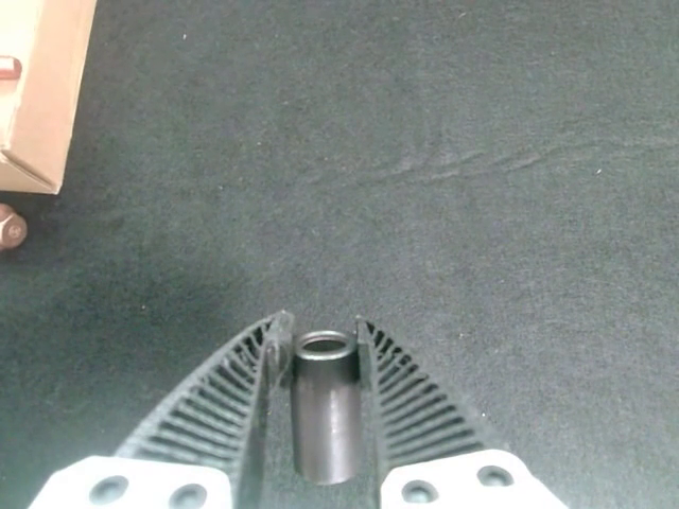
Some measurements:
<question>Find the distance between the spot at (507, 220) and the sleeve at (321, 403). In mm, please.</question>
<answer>139 mm</answer>
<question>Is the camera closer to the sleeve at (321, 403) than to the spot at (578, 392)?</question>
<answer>yes</answer>
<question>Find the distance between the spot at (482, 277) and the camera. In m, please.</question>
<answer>0.217 m</answer>
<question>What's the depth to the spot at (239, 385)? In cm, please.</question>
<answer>10.2 cm</answer>
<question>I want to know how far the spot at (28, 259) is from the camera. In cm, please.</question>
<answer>21.3 cm</answer>
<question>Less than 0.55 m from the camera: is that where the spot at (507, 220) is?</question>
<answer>yes</answer>
